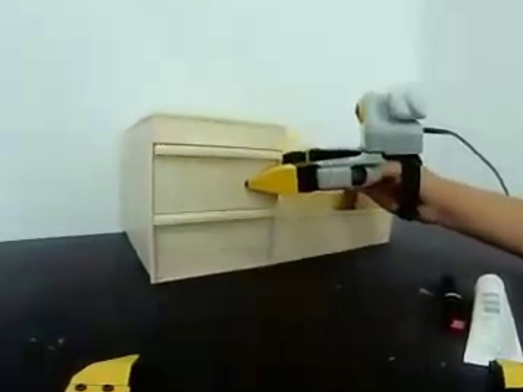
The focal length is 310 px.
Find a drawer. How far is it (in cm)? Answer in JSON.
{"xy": [196, 179], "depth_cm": 25.9}
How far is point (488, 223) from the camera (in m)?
0.291
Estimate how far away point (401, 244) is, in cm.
46.3
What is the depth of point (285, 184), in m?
0.286
